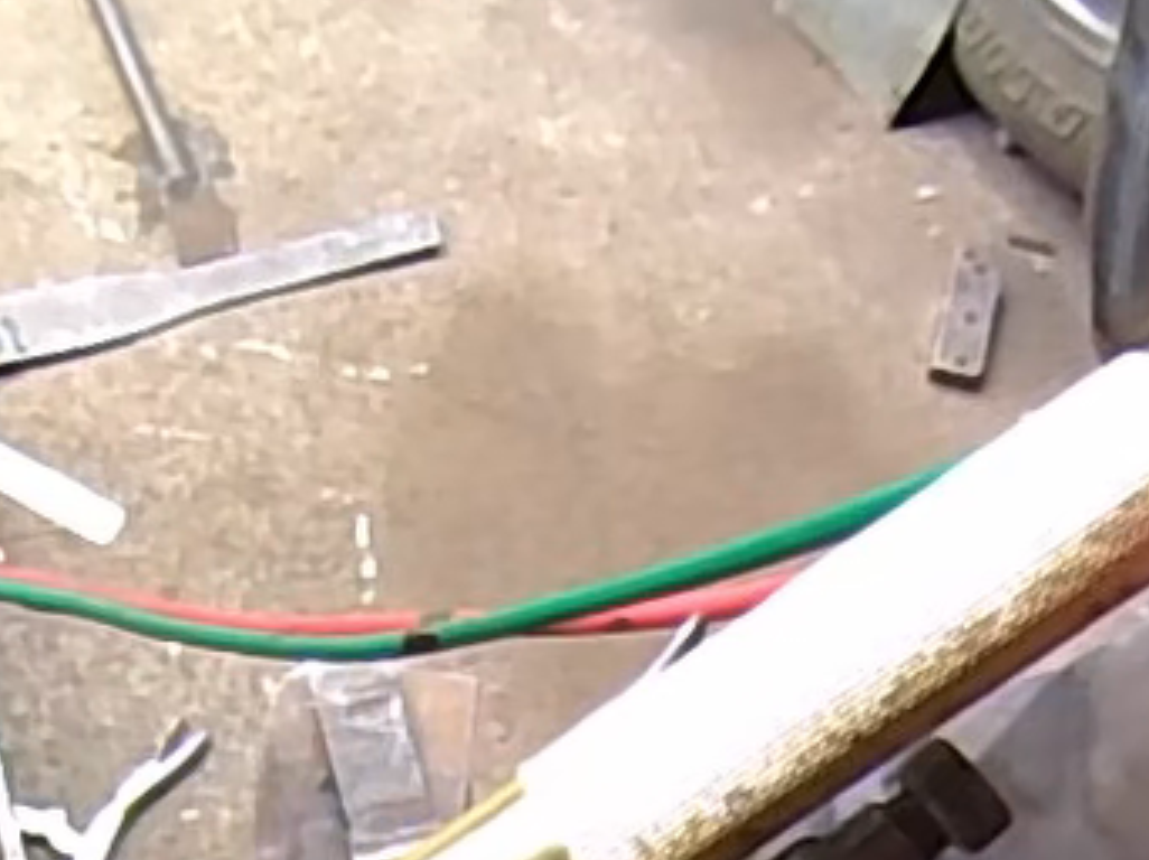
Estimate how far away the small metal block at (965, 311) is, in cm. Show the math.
Edge pixels: (984, 248), (951, 390)
Physical size: about 11.6 cm
Size in pixels = sqrt((984 - 951)^2 + (390 - 248)^2) = 146 px
Focal length: about 1940 px
Distance = focal length * physical size / size in pixels = 1940 * 11.6 / 146 = 154.1 cm
